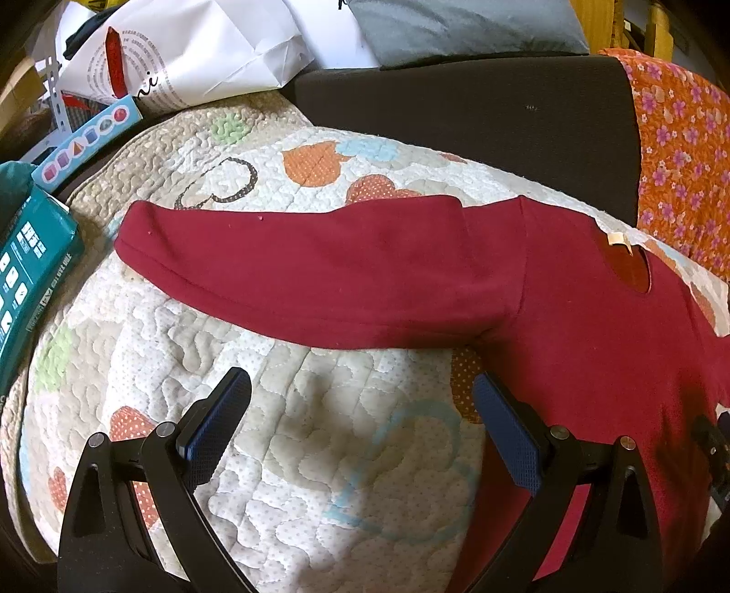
How far away does the spot at pixel [452, 309] sit from the point where this was shot?
=> 17.9 cm
How far away does the spot at pixel [248, 340] sit from the point where this was shot?
=> 18.5 cm
How far away does the spot at pixel [207, 312] sit from the point where this was shot?
=> 18.8 cm
How far away does the spot at pixel [484, 175] sit from the point where this was shot?
=> 31.0 cm
How far away does the spot at pixel [311, 141] sit from the point where this was shot?
=> 34.6 cm
How far away does the spot at pixel [396, 386] sit from the point where this was shot?
=> 17.4 cm
